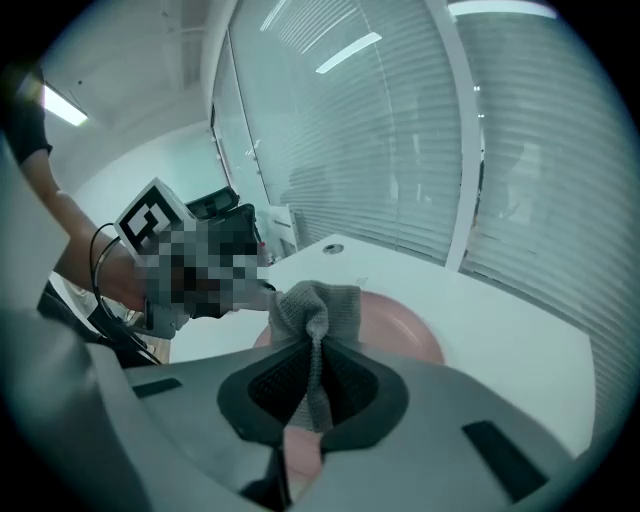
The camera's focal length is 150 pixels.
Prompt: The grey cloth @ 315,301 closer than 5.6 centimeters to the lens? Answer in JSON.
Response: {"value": false}

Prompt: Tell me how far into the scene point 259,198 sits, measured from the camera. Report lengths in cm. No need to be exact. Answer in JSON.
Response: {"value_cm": 104}

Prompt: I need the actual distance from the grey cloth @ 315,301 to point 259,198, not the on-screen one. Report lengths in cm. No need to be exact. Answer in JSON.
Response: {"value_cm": 114}

